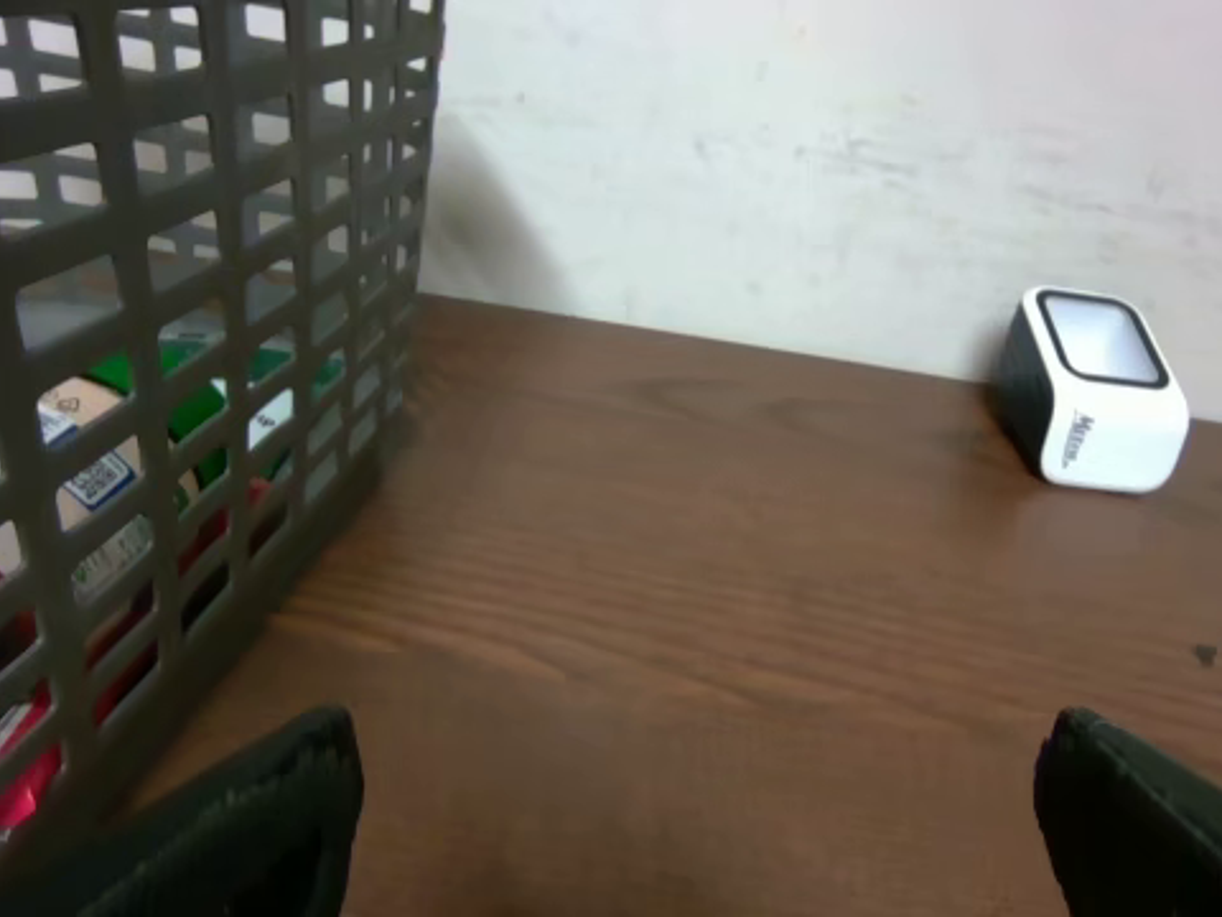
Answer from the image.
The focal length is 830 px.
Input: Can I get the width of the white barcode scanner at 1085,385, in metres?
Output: 0.121 m
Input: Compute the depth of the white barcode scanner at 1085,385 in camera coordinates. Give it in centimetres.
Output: The white barcode scanner at 1085,385 sits about 48.0 cm away.
